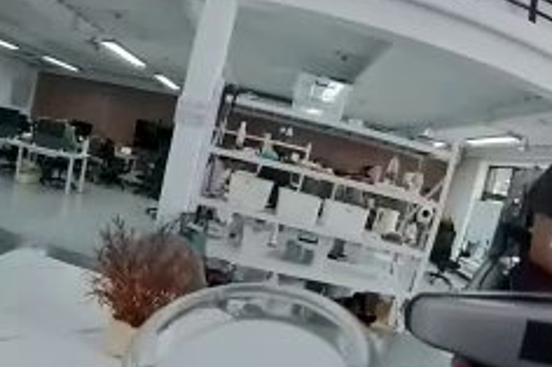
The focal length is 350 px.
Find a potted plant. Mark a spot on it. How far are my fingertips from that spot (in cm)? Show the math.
Where the fingertips would meet: at (269, 356), depth ≈ 11.0 cm
Potted plant: at (146, 269), depth ≈ 60.6 cm
Ahead = object depth - fingertip depth = 60.6 - 11.0 = 49.6 cm
Right of the fingertips ≈ -18.3 cm
Down from the fingertips ≈ 8.2 cm
Distance = √(ahead² + right² + down²) = √(49.6² + (-18.3)² + 8.2²) = 53.5 cm
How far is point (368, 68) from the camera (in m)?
3.588
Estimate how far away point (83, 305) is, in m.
0.778
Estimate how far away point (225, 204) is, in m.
2.694
